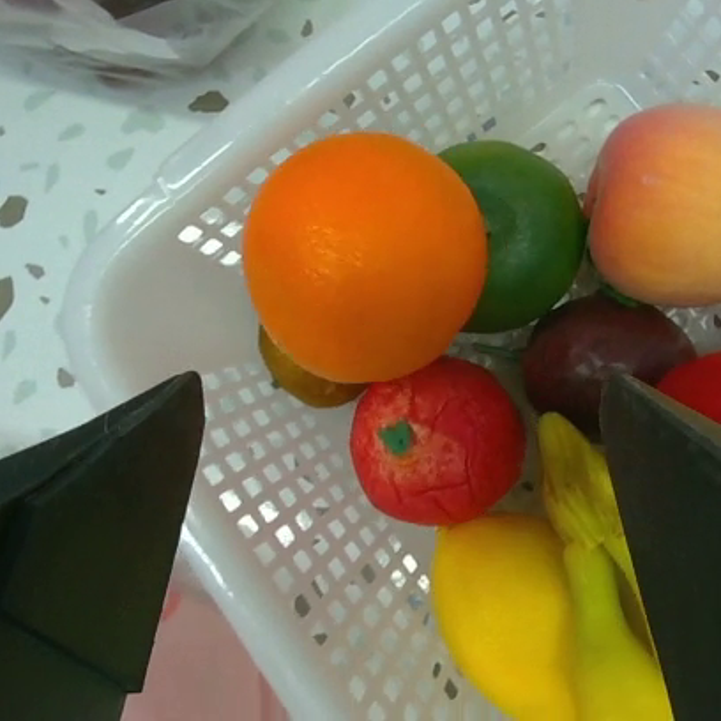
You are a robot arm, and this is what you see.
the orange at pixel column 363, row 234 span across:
3 in.
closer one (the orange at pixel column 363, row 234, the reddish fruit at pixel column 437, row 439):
The orange.
